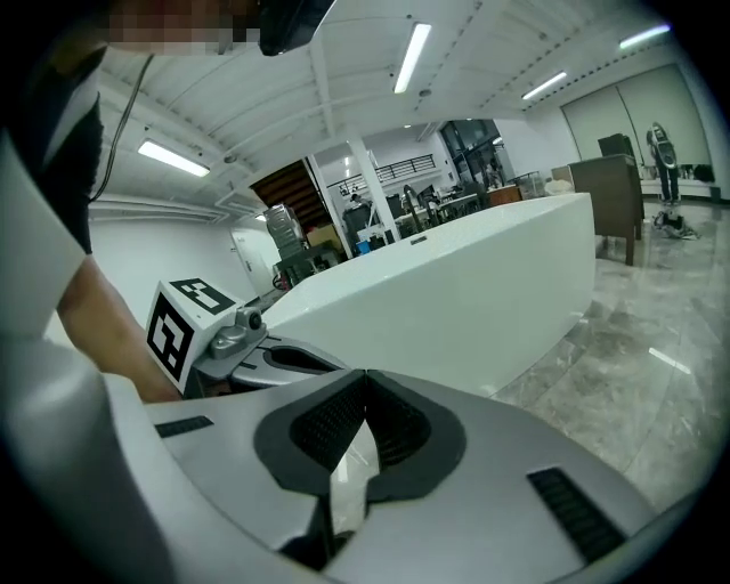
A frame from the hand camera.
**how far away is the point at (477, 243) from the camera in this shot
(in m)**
I'd say 0.356 m.

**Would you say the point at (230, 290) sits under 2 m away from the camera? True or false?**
False.

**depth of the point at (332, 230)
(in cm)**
Depth: 318.1 cm.

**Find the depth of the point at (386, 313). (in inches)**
Depth: 14.4 in.

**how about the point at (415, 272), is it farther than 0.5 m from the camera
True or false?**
False.

